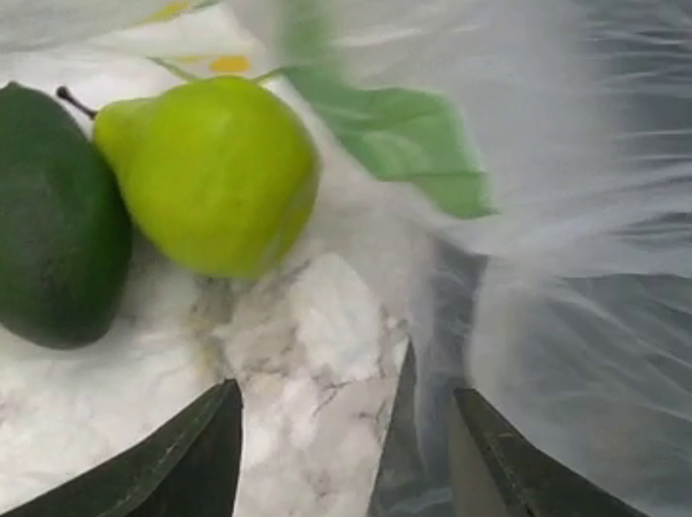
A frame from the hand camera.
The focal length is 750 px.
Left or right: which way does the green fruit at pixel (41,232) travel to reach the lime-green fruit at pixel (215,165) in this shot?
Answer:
Right
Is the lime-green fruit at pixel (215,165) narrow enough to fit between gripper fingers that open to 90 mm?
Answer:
Yes
